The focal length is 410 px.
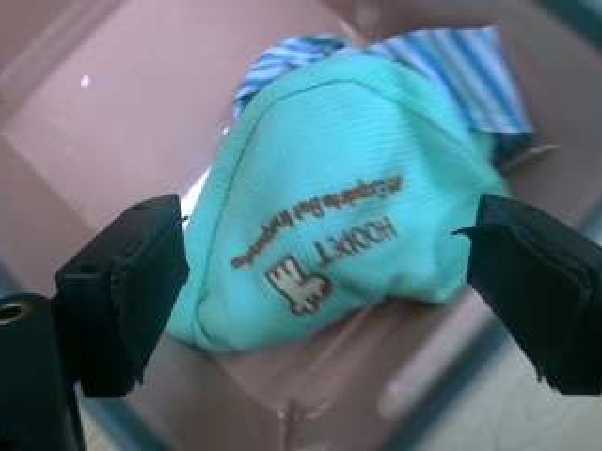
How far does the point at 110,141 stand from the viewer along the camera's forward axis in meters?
0.22

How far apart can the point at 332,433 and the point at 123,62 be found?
0.744 feet

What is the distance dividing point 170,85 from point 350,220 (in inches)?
5.38

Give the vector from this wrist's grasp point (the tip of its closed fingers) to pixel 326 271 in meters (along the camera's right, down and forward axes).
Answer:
(0.001, 0.016, 0.049)

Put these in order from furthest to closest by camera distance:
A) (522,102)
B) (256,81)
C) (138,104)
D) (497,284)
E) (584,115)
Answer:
(138,104) > (256,81) > (522,102) > (584,115) > (497,284)

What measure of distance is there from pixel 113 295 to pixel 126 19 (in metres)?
0.22

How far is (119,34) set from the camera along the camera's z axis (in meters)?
0.23

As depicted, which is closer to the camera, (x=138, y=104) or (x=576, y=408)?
(x=576, y=408)

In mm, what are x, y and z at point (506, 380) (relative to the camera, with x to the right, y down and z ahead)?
(99, 74, 195)

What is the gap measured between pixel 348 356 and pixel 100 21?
0.23 metres

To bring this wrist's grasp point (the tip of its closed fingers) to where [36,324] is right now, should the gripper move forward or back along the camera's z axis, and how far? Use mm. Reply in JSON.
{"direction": "back", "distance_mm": 46}

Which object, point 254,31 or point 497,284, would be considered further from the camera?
point 254,31

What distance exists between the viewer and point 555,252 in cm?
7.5

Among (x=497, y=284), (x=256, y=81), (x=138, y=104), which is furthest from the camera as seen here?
(x=138, y=104)

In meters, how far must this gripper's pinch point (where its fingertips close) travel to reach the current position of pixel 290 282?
0.06

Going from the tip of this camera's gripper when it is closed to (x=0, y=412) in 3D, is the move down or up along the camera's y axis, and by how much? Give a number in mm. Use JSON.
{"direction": "down", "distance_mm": 21}

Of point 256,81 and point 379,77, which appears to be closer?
point 379,77

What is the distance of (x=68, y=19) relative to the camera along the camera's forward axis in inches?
9.13

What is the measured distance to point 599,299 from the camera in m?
0.07

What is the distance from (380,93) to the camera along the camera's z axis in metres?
0.17

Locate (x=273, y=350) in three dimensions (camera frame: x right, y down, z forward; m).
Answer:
(-0.014, 0.063, 0.205)

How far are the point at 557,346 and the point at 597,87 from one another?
11.5cm

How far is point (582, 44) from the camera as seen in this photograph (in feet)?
0.46

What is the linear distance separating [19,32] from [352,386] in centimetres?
26.0

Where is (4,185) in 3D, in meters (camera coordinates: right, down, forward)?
(-0.140, -0.019, 0.192)

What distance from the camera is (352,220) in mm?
158

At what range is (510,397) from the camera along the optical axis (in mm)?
194
